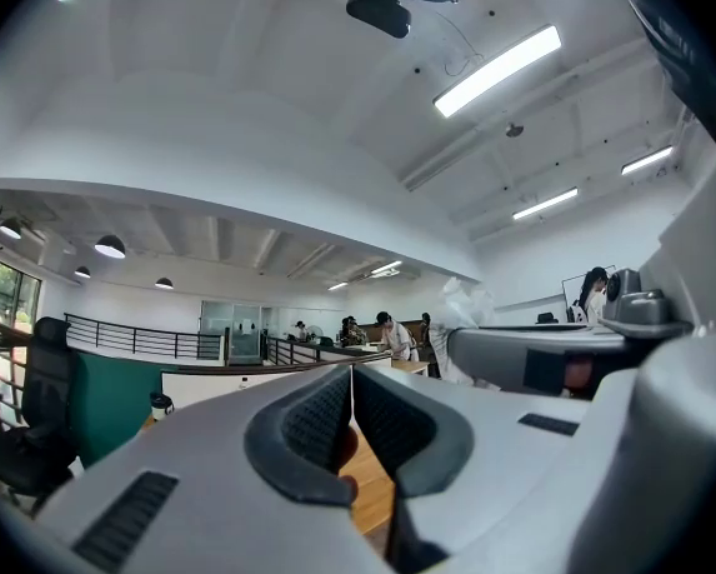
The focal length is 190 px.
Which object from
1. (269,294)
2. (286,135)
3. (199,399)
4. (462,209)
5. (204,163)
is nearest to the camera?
(199,399)

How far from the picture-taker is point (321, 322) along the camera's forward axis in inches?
230.20

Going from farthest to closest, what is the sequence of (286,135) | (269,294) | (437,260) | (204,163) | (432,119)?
(269,294), (437,260), (432,119), (286,135), (204,163)

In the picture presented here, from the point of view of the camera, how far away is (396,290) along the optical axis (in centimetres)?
579.7

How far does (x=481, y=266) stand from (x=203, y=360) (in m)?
8.496

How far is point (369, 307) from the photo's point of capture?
613.8 cm

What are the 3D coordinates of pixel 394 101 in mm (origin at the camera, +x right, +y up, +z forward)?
(454, 2123, 1596)

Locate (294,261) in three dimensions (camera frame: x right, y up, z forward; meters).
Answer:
(-1.990, 0.773, 5.644)

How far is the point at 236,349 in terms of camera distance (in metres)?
5.215

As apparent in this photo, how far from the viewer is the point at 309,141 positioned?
5.720 feet

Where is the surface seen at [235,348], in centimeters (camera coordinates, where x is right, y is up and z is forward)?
(-384.8, -200.6, 520.0)

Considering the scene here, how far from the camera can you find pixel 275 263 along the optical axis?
5.657 meters

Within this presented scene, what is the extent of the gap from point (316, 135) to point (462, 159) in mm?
1973

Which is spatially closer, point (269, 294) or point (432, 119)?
point (432, 119)

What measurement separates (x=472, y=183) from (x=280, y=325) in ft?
19.664

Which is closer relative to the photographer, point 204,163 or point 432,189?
point 204,163

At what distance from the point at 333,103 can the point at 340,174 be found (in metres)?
0.895

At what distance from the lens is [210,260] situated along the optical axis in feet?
15.716

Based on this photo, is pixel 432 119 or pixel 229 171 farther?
pixel 432 119

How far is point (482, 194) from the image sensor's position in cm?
296.6

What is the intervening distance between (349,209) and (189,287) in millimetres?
5501

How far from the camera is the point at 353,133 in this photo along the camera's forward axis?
2.004 m

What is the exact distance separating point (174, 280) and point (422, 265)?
6.438m
